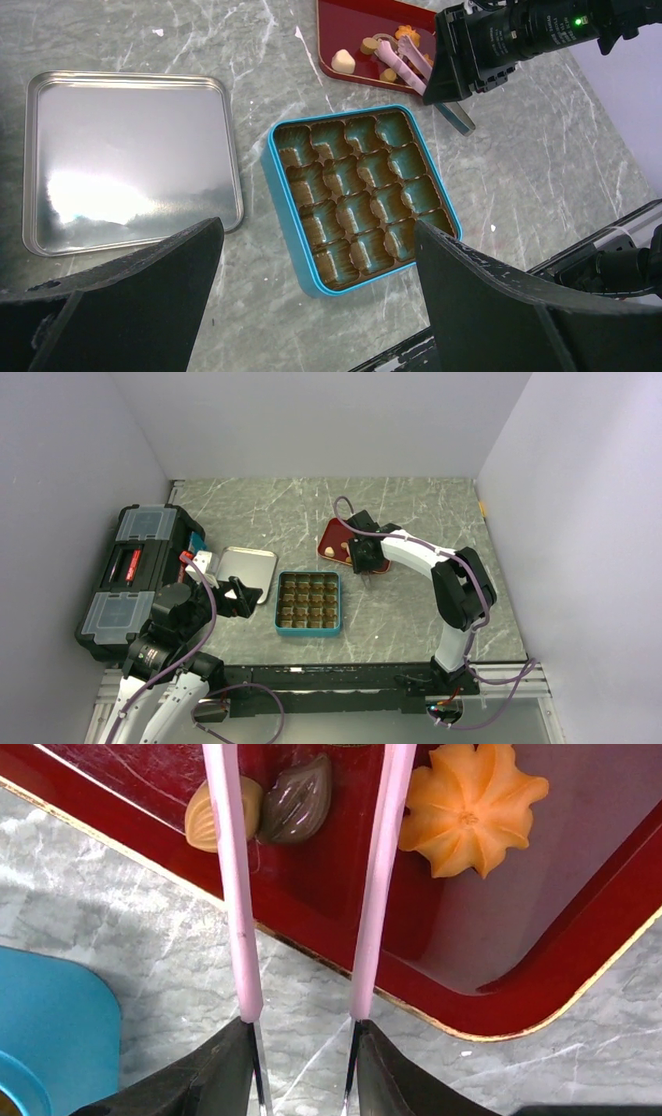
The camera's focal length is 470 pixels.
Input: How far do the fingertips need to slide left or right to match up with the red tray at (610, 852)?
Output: right 10.1 cm
